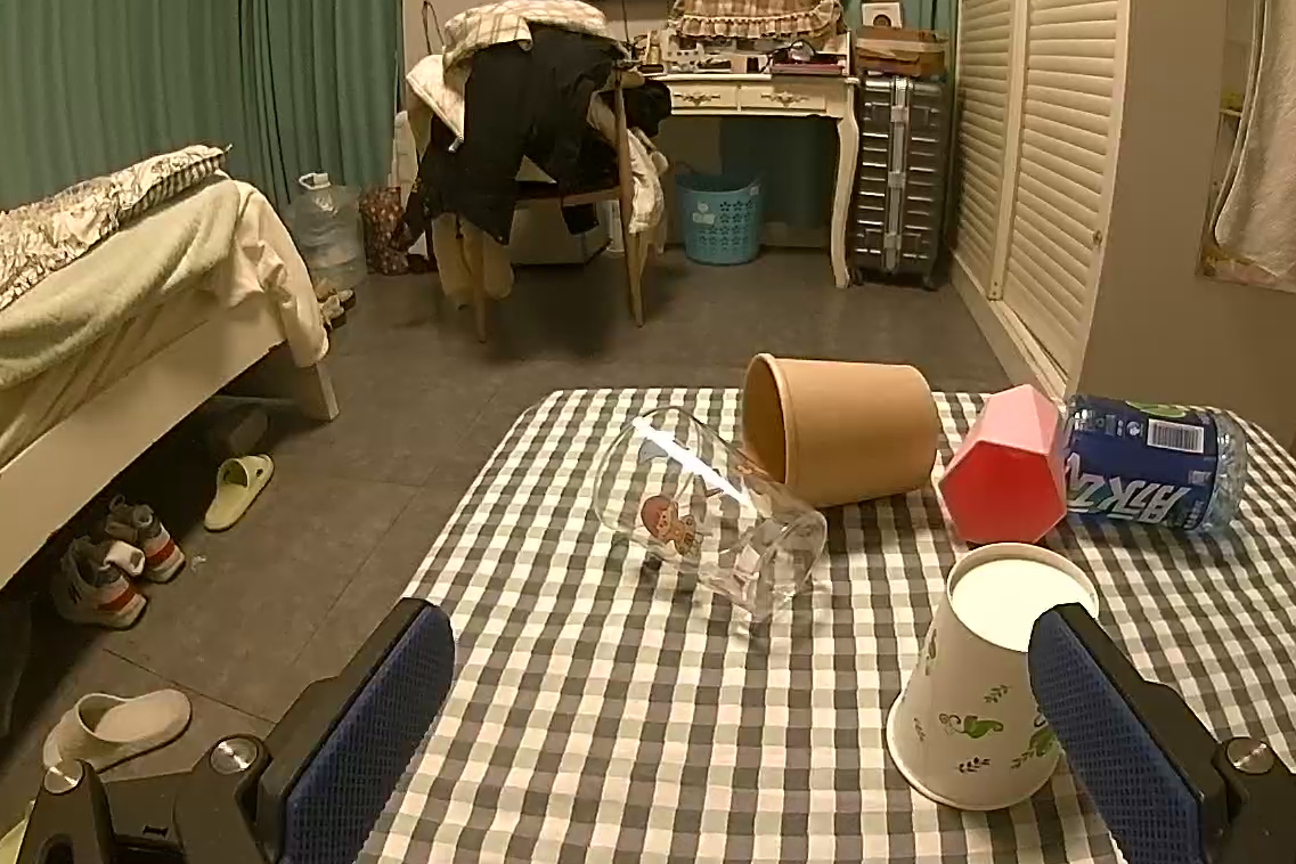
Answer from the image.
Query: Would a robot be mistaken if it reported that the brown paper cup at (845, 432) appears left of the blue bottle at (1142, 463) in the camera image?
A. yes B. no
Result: B
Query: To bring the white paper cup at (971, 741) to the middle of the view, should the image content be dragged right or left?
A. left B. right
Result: A
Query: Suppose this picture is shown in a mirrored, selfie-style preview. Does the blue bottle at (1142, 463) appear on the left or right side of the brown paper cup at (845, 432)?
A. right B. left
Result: B
